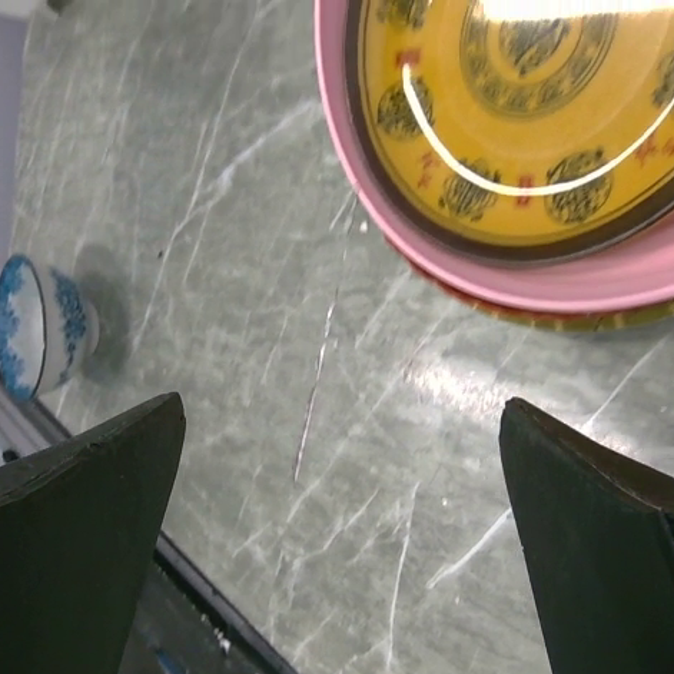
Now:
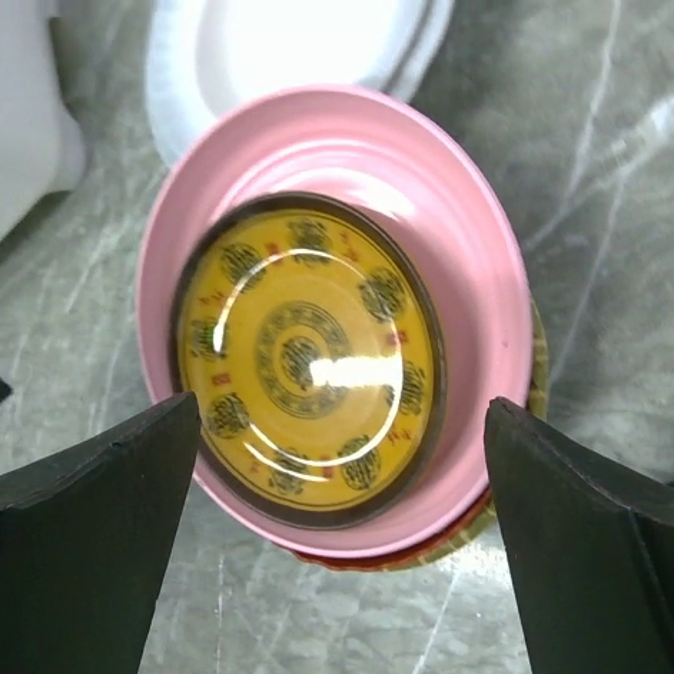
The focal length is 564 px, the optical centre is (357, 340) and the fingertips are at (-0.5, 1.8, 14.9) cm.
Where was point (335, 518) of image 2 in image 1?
[517, 254]
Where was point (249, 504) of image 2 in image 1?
[406, 217]
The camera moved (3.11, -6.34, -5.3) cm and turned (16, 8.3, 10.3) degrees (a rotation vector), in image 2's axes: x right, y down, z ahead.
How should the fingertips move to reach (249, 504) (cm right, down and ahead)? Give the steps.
In image 1: (406, 217)
Lens distortion: small
Corrected for the turn = (406, 217) rotated by (-16, -8.3, -10.3) degrees = (316, 377)
Parallax in y = 377 - 504 = -127 px
Pixels from centre = 377 - 340 = 37 px
Depth = (focal length * move down - pixels from centre * move ahead) / parallax = (564 * (-6.34) - 37 * (-5.3)) / (-127) = (-3575.76 - (-196.1)) / (-127) = -3379.66 / (-127) = 26.6 cm
Right of the camera = (x - centre x) * depth / focal length = (249 - 357) * 26.6 / 564 = -5.1 cm
Down from the camera = (y - centre y) * depth / focal length = (504 - 340) * 26.6 / 564 = 7.7 cm
From the fingertips = (right, down, depth) - fingertips = (-5.1, 7.7, 26.6) - (-0.5, 1.8, 14.9) = (-4.6, 5.9, 11.7) cm
If I closed now, would that point be between the fingertips? no
